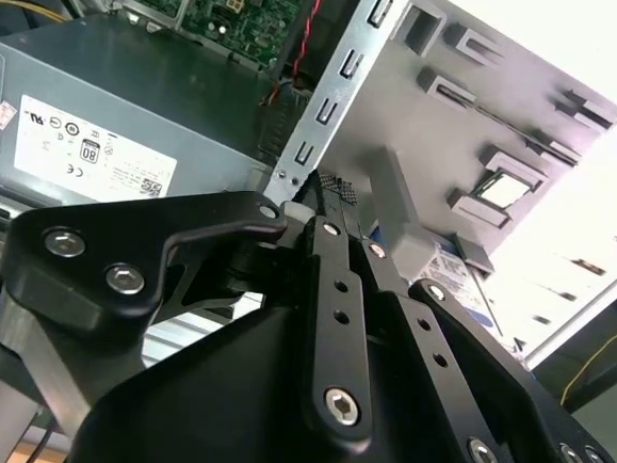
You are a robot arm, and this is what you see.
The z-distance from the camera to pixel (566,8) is 310 mm.
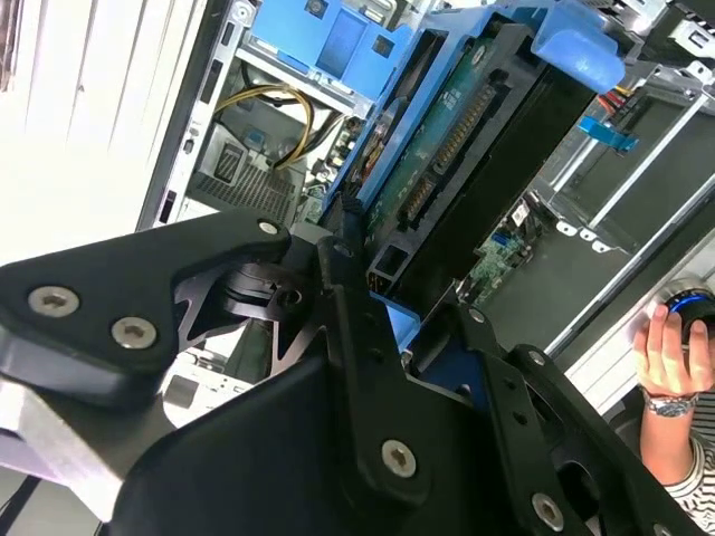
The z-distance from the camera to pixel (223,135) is 293 mm.
